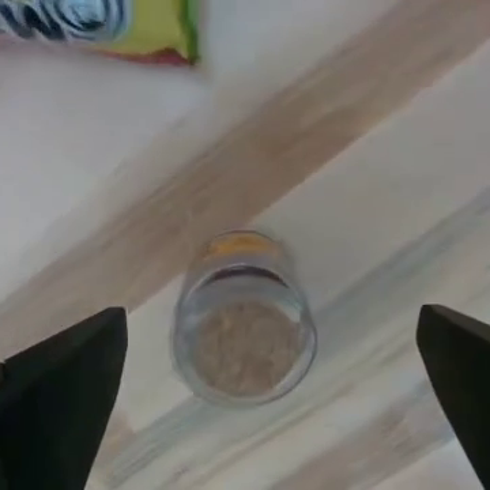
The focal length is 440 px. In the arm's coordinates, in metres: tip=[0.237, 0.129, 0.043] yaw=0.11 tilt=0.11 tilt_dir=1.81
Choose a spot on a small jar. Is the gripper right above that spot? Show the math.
Small jar: pixel (244, 331)
Where the gripper would land: (278, 318)
Offset right in the image ≈ -0.009 m
Offset up in the image ≈ -0.004 m
Image right, in the arm's axes = (cos(yaw), sin(yaw)) = (cos(0.11), sin(0.11)) = (0.994, 0.110)
Image up, in the arm's axes = (-sin(yaw), cos(yaw)) = (-0.110, 0.994)
Move = offset right · image right + offset up · image up = -0.009 · (0.994, 0.110) + (-0.004) · (-0.110, 0.994) = (-0.009, -0.005) m
Target = tip + move = (0.237, 0.129) + (-0.009, -0.005) = (0.228, 0.124) m
Length of the move = √((-0.009)² + (-0.005)²) = 0.010 m
Lined up (within 0.02 m)? 0.010 < 0.02, so yes
